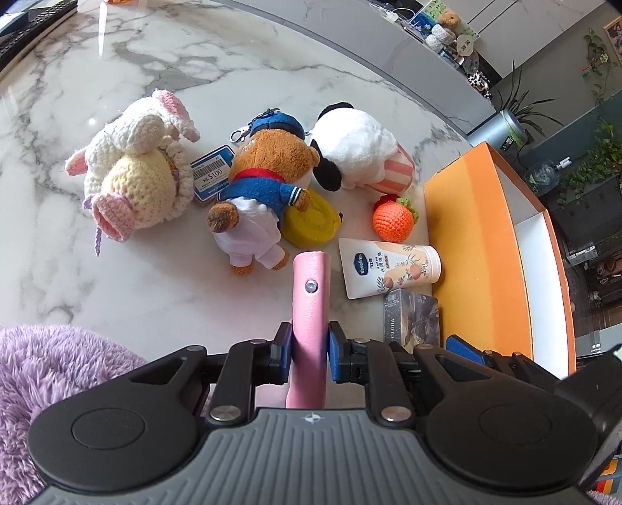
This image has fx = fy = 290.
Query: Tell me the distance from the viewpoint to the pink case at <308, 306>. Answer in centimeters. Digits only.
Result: 13.3
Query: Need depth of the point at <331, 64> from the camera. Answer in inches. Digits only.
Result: 15.9
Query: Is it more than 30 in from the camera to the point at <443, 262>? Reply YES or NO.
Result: NO
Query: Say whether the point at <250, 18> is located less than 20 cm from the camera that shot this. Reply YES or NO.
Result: NO
